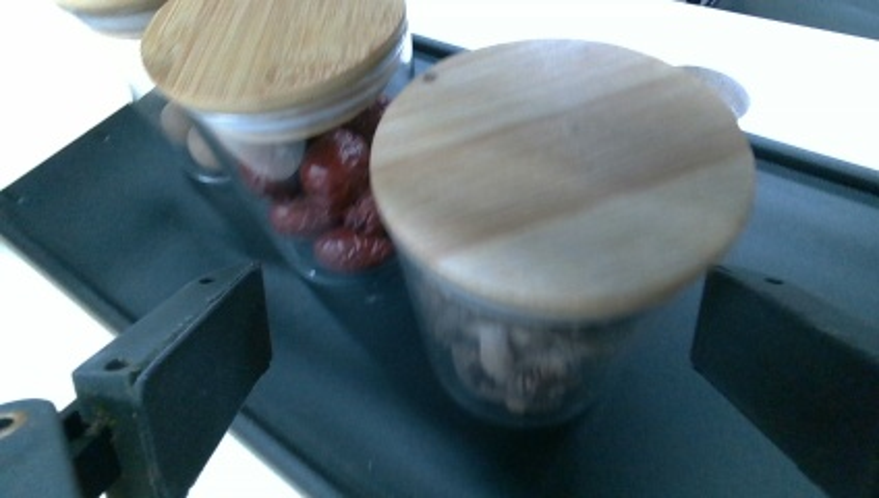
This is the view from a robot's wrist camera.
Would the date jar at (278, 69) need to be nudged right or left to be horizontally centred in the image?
right
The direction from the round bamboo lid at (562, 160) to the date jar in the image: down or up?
up
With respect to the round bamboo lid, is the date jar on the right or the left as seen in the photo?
left
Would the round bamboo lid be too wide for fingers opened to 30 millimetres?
yes
